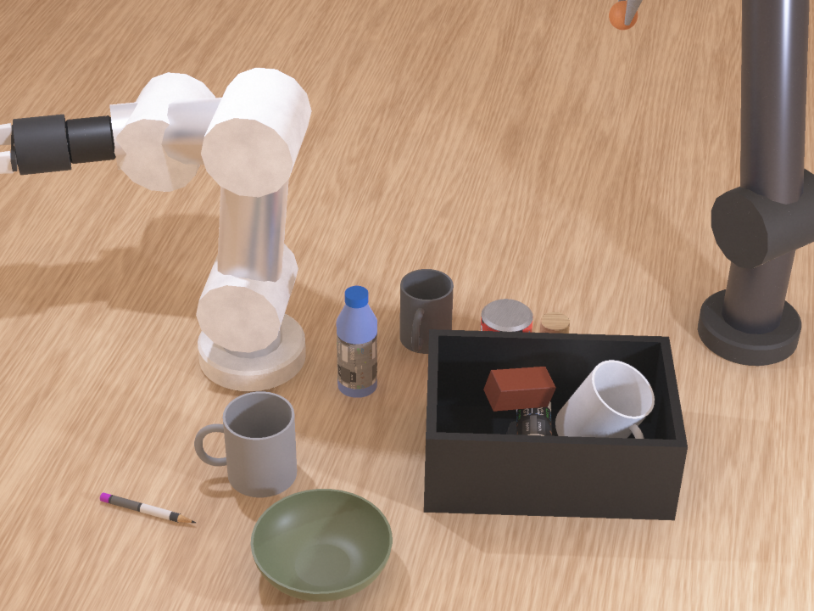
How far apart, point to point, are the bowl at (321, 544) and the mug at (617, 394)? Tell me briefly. That's roughly 1.4 feet.
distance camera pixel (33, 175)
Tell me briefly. Pixel (33, 175) sits about 7.7 feet away.
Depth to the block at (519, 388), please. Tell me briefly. Somewhere near 5.9 feet.
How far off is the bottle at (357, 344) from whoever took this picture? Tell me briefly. About 6.1 feet from the camera.
